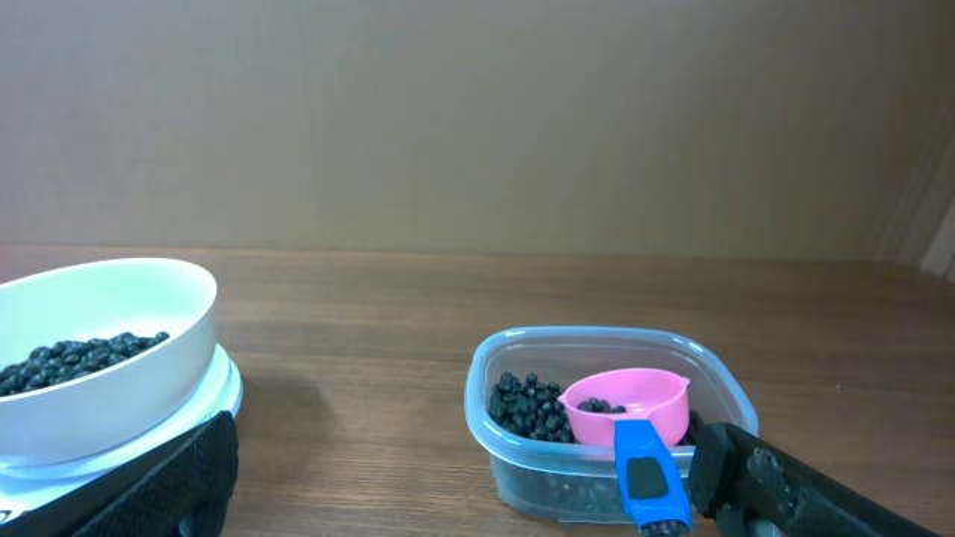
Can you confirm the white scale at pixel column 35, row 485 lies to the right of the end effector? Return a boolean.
False
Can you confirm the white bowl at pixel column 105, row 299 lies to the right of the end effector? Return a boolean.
False
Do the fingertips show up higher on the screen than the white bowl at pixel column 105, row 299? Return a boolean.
False
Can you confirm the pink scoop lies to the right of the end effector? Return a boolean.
True
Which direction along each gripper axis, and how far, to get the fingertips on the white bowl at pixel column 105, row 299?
Left by 0.282 m, down by 0.102 m, forward by 0.249 m
